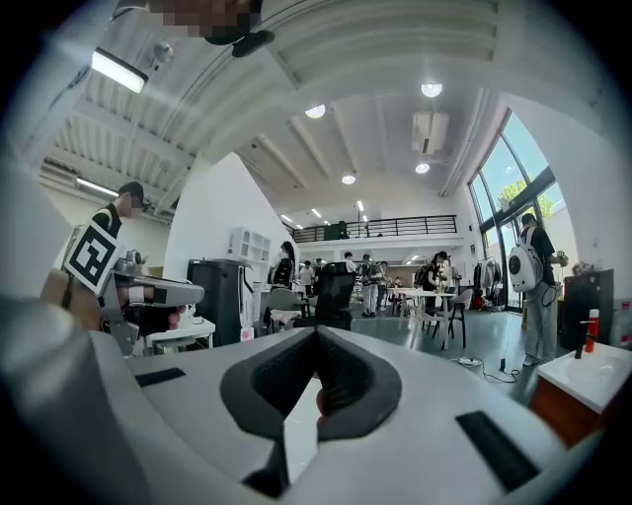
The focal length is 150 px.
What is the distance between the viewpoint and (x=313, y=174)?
256.27 inches

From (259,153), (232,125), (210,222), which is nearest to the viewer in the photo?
(232,125)

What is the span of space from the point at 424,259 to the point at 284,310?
23.042 feet

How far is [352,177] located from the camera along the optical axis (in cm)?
506.8

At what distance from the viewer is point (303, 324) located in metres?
1.448

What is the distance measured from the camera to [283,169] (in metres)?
5.821

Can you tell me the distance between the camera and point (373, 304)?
355.3cm

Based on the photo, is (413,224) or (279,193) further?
(279,193)

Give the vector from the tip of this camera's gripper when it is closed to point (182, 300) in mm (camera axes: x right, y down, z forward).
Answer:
(-169, 6, 43)

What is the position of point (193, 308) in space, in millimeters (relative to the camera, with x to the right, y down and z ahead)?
(-990, 426, 945)

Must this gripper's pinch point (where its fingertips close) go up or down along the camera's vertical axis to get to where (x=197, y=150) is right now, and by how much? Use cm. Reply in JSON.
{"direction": "up", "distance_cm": 152.8}

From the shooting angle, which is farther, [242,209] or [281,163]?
[281,163]

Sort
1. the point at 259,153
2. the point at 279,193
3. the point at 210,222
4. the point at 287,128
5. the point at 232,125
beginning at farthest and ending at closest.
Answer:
the point at 279,193
the point at 259,153
the point at 287,128
the point at 210,222
the point at 232,125

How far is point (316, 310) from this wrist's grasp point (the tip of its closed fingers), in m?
1.813

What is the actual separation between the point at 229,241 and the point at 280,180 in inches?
202.63

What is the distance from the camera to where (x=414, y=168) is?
5121mm

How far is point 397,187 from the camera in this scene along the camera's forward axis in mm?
5629

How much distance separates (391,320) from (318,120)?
6.166 metres

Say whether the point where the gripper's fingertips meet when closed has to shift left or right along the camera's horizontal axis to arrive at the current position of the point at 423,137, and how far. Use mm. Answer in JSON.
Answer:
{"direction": "right", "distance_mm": 2843}

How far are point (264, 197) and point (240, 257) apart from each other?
1.776 meters

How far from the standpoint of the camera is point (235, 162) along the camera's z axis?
8.795 feet

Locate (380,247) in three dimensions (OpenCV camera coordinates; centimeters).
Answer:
(248.2, -29.7, 565.2)

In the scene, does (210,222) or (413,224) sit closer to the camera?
(210,222)

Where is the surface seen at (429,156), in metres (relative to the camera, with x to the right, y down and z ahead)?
(3.829, -3.395, 3.891)

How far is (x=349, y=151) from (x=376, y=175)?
1.826m

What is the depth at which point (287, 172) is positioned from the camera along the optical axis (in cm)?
603.4

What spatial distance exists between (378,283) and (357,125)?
492.8 centimetres
